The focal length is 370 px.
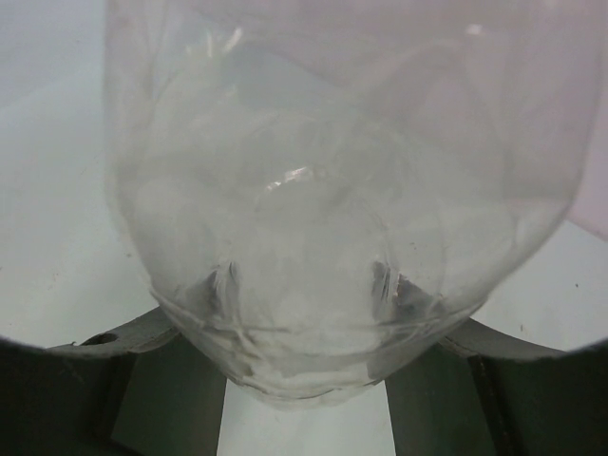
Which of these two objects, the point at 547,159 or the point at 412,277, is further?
the point at 547,159

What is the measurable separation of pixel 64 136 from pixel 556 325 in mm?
581

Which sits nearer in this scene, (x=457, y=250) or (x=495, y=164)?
(x=457, y=250)

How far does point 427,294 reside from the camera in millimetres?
402

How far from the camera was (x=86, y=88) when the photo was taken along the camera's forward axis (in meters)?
0.41

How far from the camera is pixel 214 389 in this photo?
110 millimetres

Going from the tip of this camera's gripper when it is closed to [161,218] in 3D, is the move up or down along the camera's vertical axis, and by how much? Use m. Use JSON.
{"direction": "up", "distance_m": 0.028}

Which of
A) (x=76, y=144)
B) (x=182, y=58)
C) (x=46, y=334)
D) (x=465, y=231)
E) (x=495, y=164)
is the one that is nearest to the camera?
(x=46, y=334)

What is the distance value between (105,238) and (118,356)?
304 mm

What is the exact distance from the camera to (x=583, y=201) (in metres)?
0.54

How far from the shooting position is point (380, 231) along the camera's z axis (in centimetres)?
41.4

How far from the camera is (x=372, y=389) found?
1.063 feet

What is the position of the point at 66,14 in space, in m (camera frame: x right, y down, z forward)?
(-0.311, -0.277, 0.471)

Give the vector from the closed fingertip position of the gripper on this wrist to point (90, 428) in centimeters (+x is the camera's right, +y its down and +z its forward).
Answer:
(-3.1, 1.3, -9.5)

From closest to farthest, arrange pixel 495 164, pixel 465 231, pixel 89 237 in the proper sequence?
pixel 89 237 < pixel 465 231 < pixel 495 164

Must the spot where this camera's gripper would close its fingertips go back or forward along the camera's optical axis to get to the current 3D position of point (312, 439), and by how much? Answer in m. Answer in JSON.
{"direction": "forward", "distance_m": 0.138}

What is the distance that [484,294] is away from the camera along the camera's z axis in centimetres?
42.1

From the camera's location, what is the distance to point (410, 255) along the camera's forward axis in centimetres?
41.6

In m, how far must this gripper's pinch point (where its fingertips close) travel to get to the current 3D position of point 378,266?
0.26

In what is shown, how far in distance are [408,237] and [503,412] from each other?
37.6 centimetres

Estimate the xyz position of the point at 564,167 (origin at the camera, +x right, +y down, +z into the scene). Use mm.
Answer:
(363, -89, 521)

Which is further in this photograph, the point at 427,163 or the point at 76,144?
the point at 427,163

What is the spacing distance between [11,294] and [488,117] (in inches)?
22.01

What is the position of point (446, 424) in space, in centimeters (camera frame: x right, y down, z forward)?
(2.7, 3.8, 7.2)

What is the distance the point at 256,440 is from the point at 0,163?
1.085 feet

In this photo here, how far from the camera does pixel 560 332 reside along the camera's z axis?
0.43 m
